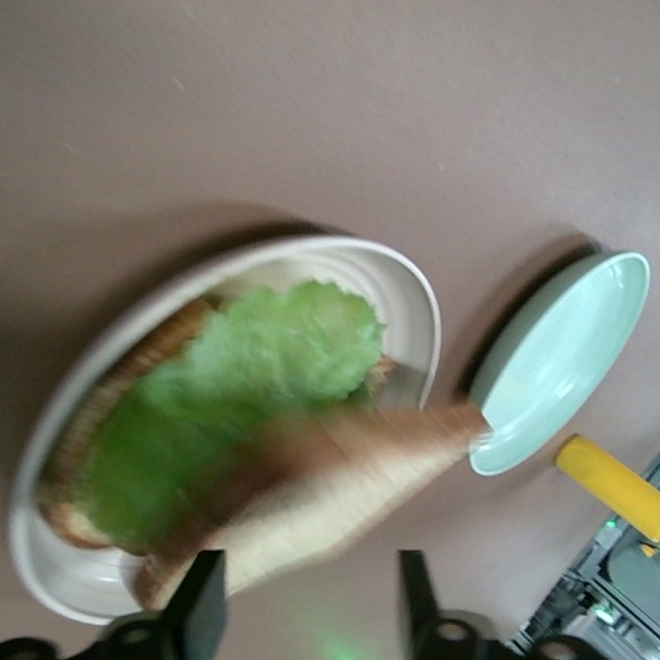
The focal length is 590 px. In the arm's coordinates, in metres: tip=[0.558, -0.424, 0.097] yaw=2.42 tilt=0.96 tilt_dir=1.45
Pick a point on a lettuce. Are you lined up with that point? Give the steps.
Lettuce: at (237, 383)
Where the gripper would land if lowered straight down: (253, 509)
Offset right in the picture ~ 0.017 m, after correcting for the viewing angle (in raw pixels, the point is left of the landing spot)
Offset up in the picture ~ 0.020 m
Picture right, in the arm's axes = (cos(yaw), sin(yaw)) = (cos(2.42), sin(2.42)) = (-0.751, 0.661)
Picture up, in the arm's axes = (-sin(yaw), cos(yaw)) = (-0.661, -0.751)
Move = offset right * picture right + offset up * picture up = 0.017 * (-0.751, 0.661) + 0.020 * (-0.661, -0.751) = (-0.026, -0.004) m
New position = tip + move = (0.558, -0.424) + (-0.026, -0.004) = (0.532, -0.428) m
Length of the move = sqrt((-0.026)**2 + (-0.004)**2) = 0.026 m
Lined up (within 0.02 m)? 0.026 >= 0.02, so no
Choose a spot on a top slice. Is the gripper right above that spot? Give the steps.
Top slice: at (343, 489)
Where the gripper would land if lowered straight down: (253, 509)
Offset right in the picture ~ 0.027 m
Offset up in the picture ~ -0.004 m
Picture right, in the arm's axes = (cos(yaw), sin(yaw)) = (cos(2.42), sin(2.42)) = (-0.751, 0.661)
Picture up, in the arm's axes = (-sin(yaw), cos(yaw)) = (-0.661, -0.751)
Move = offset right * picture right + offset up * picture up = 0.027 * (-0.751, 0.661) + (-0.004) * (-0.661, -0.751) = (-0.018, 0.021) m
New position = tip + move = (0.558, -0.424) + (-0.018, 0.021) = (0.540, -0.403) m
Length of the move = sqrt((-0.018)**2 + 0.021**2) = 0.028 m
Lined up (within 0.02 m)? 0.028 >= 0.02, so no
